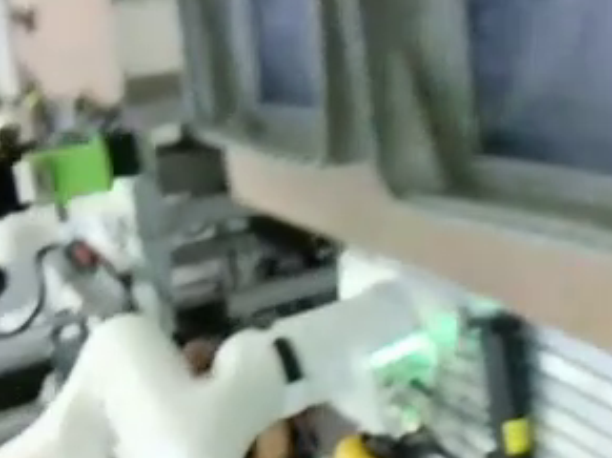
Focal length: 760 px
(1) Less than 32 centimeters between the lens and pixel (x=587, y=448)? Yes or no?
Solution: no
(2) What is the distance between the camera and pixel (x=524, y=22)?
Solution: 51.1 centimeters
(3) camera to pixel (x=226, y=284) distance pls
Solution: 218.4 centimeters
